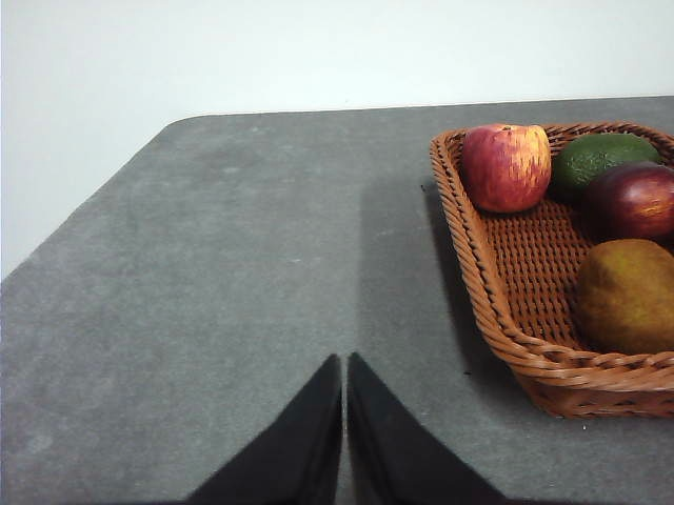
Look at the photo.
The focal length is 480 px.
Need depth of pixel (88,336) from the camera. 31 centimeters
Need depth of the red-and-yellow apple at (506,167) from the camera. 36 centimeters
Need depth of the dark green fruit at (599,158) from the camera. 37 centimeters
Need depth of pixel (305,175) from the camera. 51 centimeters
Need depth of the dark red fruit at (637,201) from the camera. 32 centimeters
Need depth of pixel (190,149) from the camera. 61 centimeters
